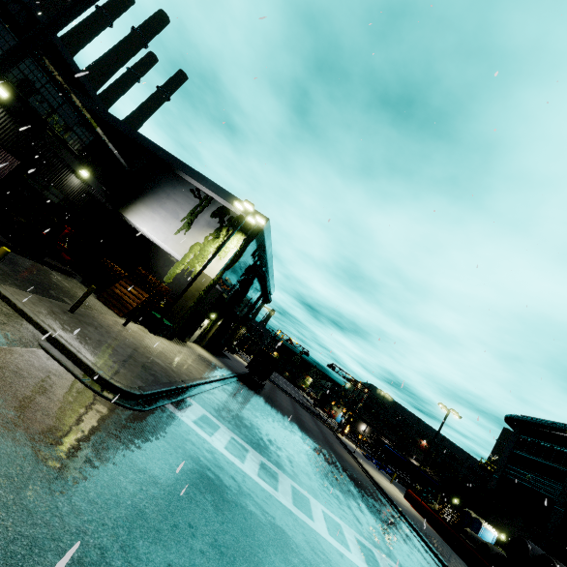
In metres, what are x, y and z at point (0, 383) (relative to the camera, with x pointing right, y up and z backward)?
(-5.15, -1.81, -5.67)

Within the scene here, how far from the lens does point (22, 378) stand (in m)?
6.27

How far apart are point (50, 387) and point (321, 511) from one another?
392 inches

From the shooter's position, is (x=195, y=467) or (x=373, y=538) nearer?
(x=195, y=467)

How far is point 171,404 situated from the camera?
10772 mm

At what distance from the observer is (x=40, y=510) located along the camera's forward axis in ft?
13.1

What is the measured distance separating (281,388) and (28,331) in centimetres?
5117

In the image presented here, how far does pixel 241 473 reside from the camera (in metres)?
9.51

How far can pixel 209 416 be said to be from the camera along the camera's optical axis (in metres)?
12.5

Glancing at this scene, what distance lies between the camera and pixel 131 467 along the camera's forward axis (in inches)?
239

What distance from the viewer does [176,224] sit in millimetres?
22710

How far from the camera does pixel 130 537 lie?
4.58 metres

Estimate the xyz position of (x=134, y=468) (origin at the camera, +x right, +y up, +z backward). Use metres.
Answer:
(-2.91, -3.60, -6.13)

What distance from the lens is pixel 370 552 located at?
10.9 m

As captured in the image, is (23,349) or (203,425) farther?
(203,425)

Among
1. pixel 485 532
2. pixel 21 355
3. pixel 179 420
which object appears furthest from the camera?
pixel 485 532

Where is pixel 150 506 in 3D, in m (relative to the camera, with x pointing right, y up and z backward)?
(-2.32, -3.86, -5.47)

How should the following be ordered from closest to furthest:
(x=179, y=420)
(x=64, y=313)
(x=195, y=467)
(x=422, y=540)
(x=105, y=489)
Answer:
(x=105, y=489)
(x=195, y=467)
(x=179, y=420)
(x=64, y=313)
(x=422, y=540)

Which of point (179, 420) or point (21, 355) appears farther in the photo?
point (179, 420)

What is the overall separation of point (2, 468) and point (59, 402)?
2.41 metres

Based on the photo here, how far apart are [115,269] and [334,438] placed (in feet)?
113

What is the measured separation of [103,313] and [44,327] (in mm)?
7541

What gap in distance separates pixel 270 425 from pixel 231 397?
9.94 feet
